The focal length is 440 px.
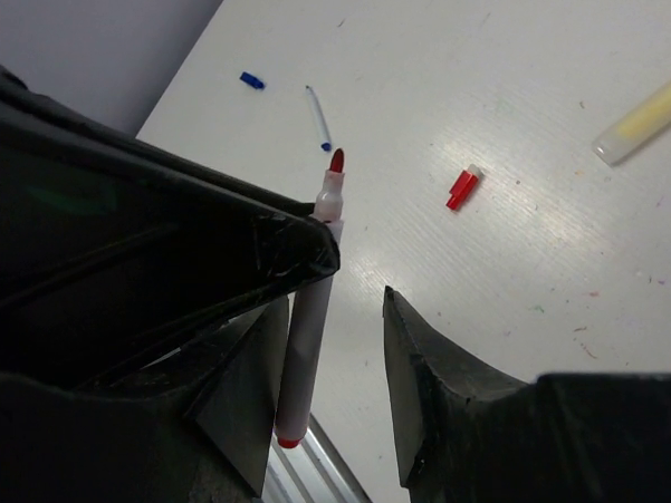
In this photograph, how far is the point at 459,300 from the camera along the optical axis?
1.196 ft

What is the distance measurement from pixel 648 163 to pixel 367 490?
34.4 cm

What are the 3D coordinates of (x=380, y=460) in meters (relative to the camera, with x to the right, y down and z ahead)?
(0.039, 0.181, 0.380)

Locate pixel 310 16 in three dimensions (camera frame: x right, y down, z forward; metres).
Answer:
(-0.029, -0.279, 0.514)

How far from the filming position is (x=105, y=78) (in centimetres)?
63.1

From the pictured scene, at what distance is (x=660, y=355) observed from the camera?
11.18 inches

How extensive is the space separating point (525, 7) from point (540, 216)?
19.1cm

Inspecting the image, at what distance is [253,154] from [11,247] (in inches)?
18.01

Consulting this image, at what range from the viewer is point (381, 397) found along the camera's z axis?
1.276ft

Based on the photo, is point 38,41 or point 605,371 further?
point 38,41

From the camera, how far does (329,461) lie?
0.404 metres

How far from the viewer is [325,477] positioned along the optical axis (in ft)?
1.322

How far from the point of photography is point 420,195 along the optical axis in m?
0.400

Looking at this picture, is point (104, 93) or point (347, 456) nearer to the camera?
point (347, 456)

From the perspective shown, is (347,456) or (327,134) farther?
(327,134)

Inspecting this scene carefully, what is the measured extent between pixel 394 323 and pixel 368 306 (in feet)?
0.987

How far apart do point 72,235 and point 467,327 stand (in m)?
0.321

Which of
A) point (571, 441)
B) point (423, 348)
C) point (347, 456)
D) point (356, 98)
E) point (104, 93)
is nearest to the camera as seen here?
point (571, 441)

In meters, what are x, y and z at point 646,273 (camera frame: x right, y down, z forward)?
(0.216, 0.016, 0.295)

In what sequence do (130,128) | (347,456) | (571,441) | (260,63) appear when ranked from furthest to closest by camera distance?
(130,128) → (260,63) → (347,456) → (571,441)

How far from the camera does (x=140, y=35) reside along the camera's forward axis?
0.621 metres

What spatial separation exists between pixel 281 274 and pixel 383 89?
1.252 ft

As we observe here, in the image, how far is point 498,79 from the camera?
0.377m
